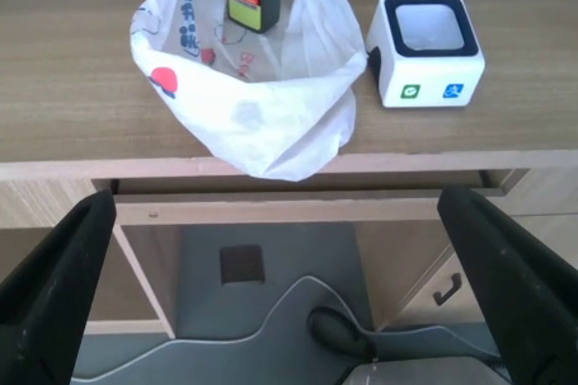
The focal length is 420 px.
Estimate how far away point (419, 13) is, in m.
0.441
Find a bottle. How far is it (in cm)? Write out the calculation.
Position in the image: (259, 12)
Edges: (228, 7), (280, 7)
Span in pixels = 280 − 228 = 52 px
True span ≈ 6.4 cm
Depth = focal length × true span ÷ span in pixels = 420 × 6.4 ÷ 52 = 51.7 cm
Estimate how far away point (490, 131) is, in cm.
43.6
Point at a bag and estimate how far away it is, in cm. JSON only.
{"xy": [254, 89], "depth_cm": 34.7}
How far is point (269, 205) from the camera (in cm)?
51.8
